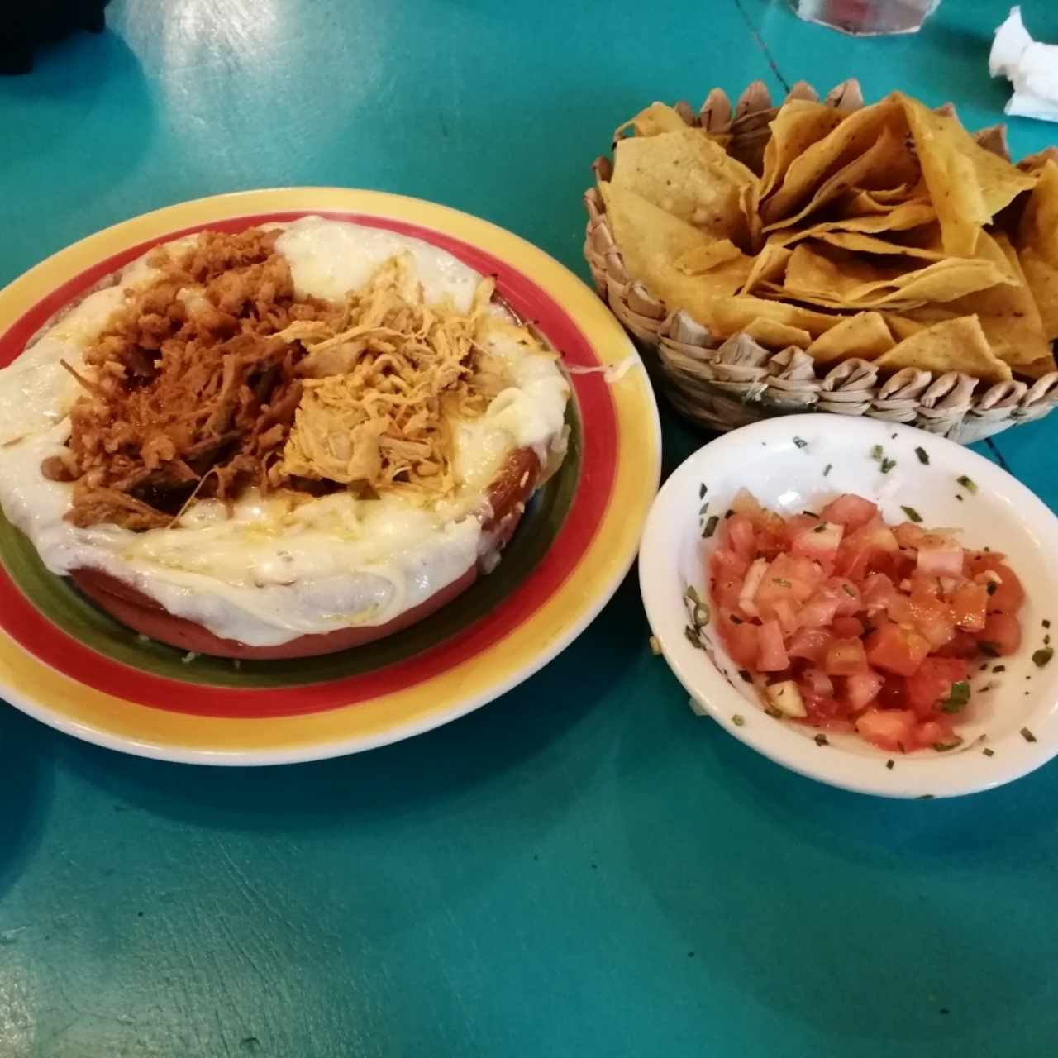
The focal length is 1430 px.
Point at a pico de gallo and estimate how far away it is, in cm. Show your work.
Location: (860, 618)
Edge pixels: (707, 564), (1016, 650)
Apparent span = √((1016 - 707)² + (650 - 564)²) = 321 px
Real span ≈ 8.8 cm
Distance = focal length · real span / apparent span = 1430 · 8.8 / 321 = 39.2 cm
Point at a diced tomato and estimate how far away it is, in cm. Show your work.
Location: (896, 649)
Edge pixels: (866, 643), (928, 653)
Apparent span = √((928 - 866)² + (653 - 643)²) = 63 px
Real span ≈ 1.7 cm
Distance = focal length · real span / apparent span = 1430 · 1.7 / 63 = 38.6 cm
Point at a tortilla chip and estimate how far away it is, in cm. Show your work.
Location: (884, 278)
Edge pixels: (787, 274), (1009, 280)
Apparent span = √((1009 - 787)² + (280 - 274)²) = 222 px
Real span ≈ 6.6 cm
Distance = focal length · real span / apparent span = 1430 · 6.6 / 222 = 42.5 cm
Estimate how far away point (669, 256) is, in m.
0.45
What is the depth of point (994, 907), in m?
0.39
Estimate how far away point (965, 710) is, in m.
0.39
